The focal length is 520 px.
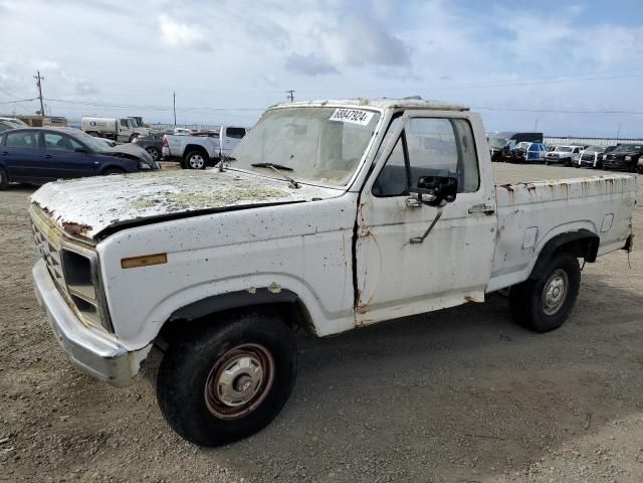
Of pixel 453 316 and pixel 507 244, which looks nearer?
pixel 507 244

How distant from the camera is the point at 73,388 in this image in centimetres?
362

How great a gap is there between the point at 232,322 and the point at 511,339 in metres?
2.99

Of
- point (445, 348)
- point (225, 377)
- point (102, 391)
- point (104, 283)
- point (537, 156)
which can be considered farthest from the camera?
point (537, 156)

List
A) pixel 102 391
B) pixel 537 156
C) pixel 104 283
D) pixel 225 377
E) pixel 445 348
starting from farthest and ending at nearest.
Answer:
pixel 537 156
pixel 445 348
pixel 102 391
pixel 225 377
pixel 104 283

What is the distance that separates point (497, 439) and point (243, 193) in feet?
7.32

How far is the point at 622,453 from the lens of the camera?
3.18 meters

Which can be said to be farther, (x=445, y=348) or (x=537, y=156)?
(x=537, y=156)

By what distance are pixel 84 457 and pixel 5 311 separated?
2517 millimetres

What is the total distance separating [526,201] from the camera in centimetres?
435

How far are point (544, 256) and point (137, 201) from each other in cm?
349

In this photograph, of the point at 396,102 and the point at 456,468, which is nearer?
the point at 456,468

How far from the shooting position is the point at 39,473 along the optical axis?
2.81 m

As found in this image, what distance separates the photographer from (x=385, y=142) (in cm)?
346

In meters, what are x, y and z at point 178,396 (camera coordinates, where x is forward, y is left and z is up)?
(2.83, 0.78, -0.85)

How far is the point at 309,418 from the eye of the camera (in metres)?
3.42

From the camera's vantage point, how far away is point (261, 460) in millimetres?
2996

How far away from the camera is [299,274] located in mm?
3045

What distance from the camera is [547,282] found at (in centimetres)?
479

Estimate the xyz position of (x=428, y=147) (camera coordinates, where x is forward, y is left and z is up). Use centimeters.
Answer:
(376, -78, 68)

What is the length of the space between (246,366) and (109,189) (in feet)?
4.81

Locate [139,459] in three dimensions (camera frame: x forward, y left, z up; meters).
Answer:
(2.96, 1.04, -1.25)

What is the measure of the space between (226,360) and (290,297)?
51cm
